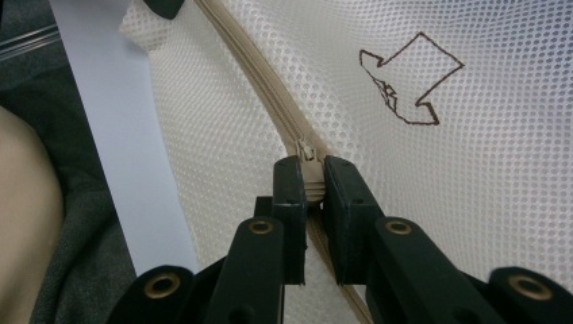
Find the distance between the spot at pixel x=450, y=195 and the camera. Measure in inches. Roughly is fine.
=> 6
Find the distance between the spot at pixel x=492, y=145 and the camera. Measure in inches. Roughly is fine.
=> 6
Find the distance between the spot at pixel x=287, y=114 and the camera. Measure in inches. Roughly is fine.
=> 5
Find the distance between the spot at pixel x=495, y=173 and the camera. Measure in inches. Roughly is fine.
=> 6
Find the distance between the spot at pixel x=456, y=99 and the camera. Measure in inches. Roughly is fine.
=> 7
